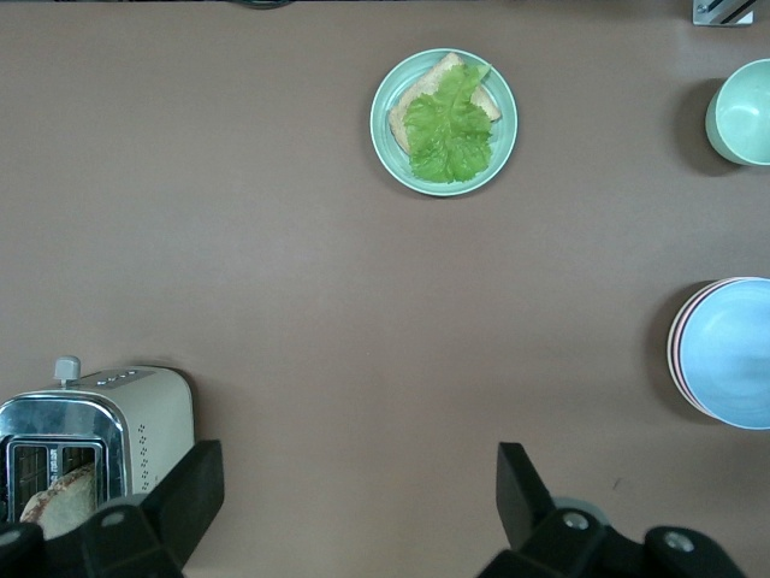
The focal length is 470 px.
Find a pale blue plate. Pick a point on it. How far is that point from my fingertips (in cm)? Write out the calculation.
Where the fingertips would meet: pixel (359, 470), depth ≈ 16.4 cm
Pale blue plate: pixel (734, 349), depth ≈ 63.9 cm
Forward = object depth - fingertip depth = 63.9 - 16.4 = 47.5 cm
Right of the fingertips ≈ 48.8 cm
Down from the fingertips ≈ 1.5 cm
Total distance = √(forward² + right² + down²) = √(47.5² + 48.8² + 1.5²) = 68.1 cm
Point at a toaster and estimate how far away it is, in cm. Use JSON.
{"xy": [132, 416], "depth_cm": 51.4}
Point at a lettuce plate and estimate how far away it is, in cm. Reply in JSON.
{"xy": [444, 119], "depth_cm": 61.9}
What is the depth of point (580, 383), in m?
0.661
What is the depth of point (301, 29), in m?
0.654
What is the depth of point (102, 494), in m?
0.491
